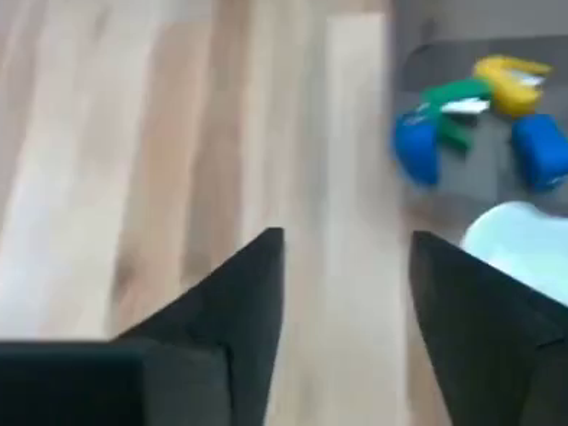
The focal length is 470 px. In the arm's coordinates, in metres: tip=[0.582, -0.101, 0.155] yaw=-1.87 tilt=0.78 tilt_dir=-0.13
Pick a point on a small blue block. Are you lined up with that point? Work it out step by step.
Small blue block: pixel (545, 152)
Where the gripper would land if lowered straight down: (373, 317)
Gap right in the picture ~ 0.094 m
Gap up in the picture ~ 0.077 m
Picture right, in the arm's axes = (cos(yaw), sin(yaw)) = (cos(-1.87), sin(-1.87)) = (-0.295, -0.956)
Picture up, in the arm's axes = (-sin(yaw), cos(yaw)) = (0.956, -0.295)
Move = gap right * picture right + gap up * picture up = 0.094 * (-0.295, -0.956) + 0.077 * (0.956, -0.295) = (0.046, -0.113) m
Goal = tip + move = (0.582, -0.101) + (0.046, -0.113) = (0.628, -0.214) m
Distance to move = sqrt(0.046**2 + (-0.113)**2) = 0.122 m
Lined up (within 0.02 m)? 0.122 >= 0.02, so no
